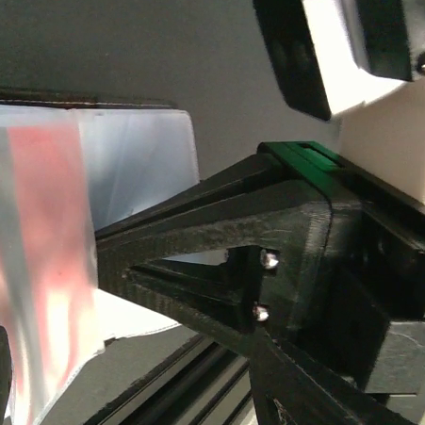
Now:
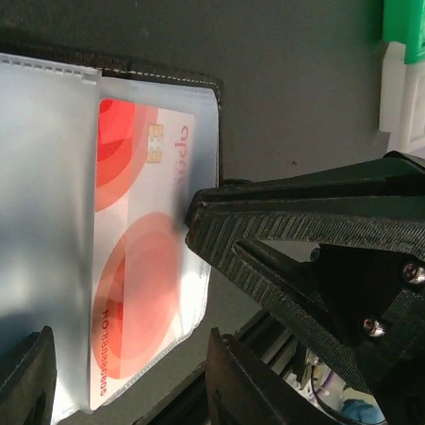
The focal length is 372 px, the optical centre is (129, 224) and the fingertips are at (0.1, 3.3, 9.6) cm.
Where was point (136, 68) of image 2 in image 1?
[102, 100]
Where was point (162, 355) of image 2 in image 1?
[153, 332]
